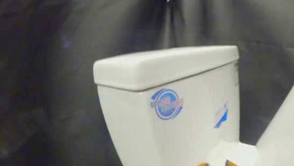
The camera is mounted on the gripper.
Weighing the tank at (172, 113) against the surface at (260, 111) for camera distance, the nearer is the tank at (172, 113).
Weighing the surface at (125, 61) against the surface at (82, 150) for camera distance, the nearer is the surface at (125, 61).
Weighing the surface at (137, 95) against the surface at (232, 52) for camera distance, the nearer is the surface at (137, 95).
